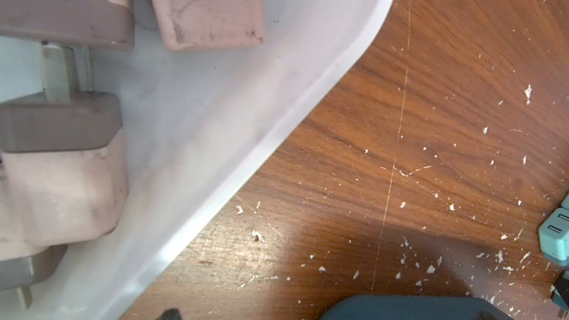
Moving straight along its axis, the tool tip reaches the level of the white plastic tray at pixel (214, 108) after 6.9 cm.
The horizontal and vertical correction to target the white plastic tray is 5.2 cm to the left and 3.9 cm up.
